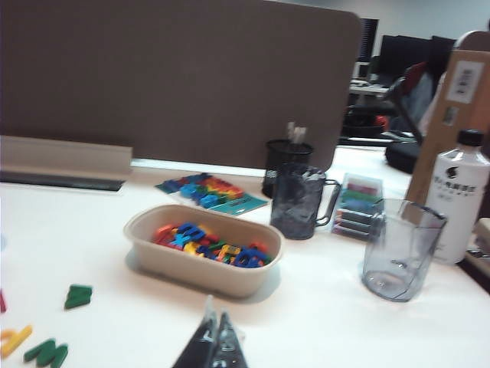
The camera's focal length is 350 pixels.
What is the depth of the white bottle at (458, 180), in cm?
49.2
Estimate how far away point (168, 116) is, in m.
0.70
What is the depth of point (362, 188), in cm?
64.7
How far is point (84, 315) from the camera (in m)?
0.34
